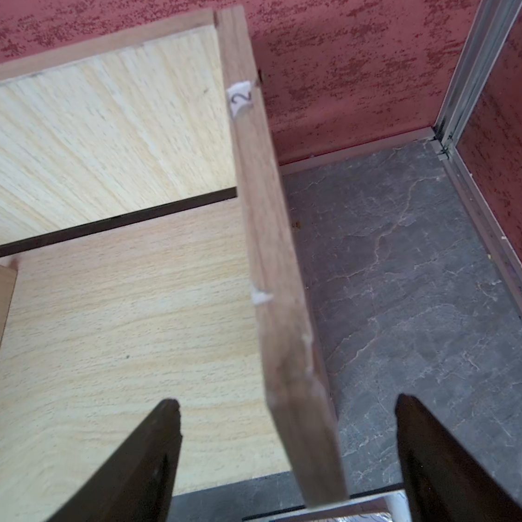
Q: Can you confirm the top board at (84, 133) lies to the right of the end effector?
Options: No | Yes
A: No
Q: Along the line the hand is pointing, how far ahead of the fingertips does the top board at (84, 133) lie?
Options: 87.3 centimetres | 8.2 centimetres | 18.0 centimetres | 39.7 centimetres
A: 8.2 centimetres
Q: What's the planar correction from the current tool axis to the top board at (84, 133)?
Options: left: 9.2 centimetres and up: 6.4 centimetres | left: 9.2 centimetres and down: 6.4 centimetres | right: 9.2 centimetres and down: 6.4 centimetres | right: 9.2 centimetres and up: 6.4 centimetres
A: left: 9.2 centimetres and up: 6.4 centimetres
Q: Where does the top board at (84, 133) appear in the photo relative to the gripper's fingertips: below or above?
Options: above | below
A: above
